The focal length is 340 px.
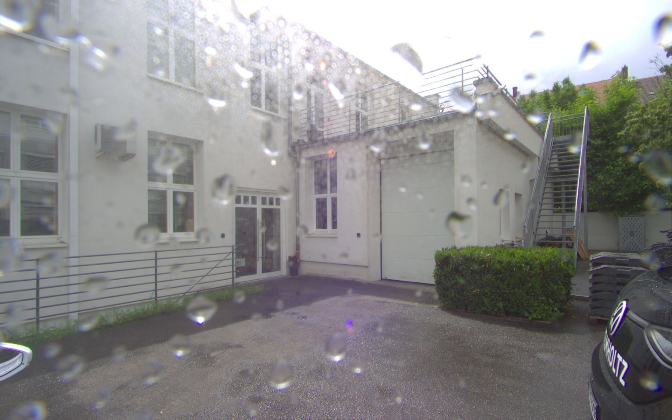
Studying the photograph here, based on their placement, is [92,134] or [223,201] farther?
[223,201]

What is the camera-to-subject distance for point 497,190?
8.80m

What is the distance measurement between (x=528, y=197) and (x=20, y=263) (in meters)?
13.5

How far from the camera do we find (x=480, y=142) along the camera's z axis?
25.4 feet

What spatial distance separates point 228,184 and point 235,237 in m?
1.43

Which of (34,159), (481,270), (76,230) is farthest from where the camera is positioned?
(34,159)

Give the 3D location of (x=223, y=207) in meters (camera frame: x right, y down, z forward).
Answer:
(-3.01, -0.22, 9.16)

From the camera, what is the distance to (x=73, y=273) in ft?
21.5

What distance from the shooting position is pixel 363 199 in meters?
9.55

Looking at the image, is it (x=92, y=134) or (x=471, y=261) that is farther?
(x=92, y=134)

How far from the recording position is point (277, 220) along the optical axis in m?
11.6

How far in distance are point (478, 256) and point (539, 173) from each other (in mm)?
7461

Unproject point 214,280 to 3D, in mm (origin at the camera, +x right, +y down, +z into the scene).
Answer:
(-3167, 1595, 8903)

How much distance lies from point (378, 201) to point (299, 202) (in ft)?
8.82

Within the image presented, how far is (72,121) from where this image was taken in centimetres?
660

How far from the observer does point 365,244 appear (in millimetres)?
9483

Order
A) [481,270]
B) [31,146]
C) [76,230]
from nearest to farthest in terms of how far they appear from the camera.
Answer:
[481,270], [76,230], [31,146]

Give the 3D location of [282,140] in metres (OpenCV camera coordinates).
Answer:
(-1.70, -2.30, 10.86)

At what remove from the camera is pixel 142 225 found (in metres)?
7.58

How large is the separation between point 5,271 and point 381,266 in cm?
809

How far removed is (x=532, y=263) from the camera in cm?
526

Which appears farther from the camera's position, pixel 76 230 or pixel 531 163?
pixel 531 163

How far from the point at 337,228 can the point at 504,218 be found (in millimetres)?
4879
